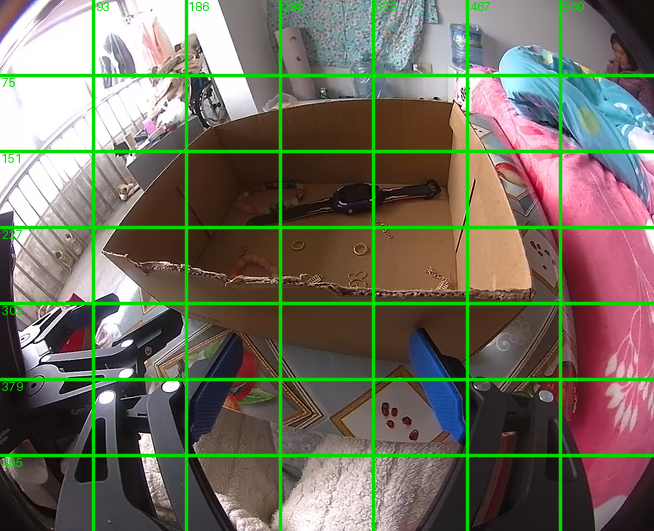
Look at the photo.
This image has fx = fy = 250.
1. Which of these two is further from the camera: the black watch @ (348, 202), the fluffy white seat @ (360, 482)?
The black watch
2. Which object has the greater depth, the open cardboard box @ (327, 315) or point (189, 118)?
Point (189, 118)
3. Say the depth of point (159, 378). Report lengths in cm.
20.8 centimeters
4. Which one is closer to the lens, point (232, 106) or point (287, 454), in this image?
Point (287, 454)
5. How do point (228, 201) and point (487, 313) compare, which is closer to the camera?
Point (487, 313)
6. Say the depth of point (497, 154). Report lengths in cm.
29.0 centimeters
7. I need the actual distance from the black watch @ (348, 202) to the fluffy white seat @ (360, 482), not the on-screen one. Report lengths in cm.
26.6 centimeters
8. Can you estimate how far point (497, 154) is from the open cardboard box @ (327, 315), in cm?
37.4 centimeters
